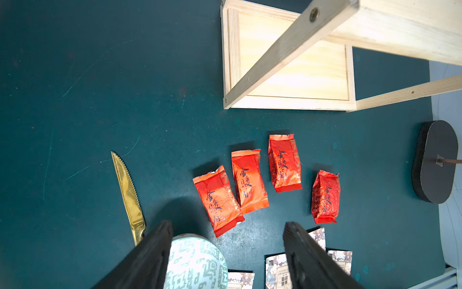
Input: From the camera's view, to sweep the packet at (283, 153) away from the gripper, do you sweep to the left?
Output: no
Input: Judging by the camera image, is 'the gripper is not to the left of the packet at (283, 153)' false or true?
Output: false
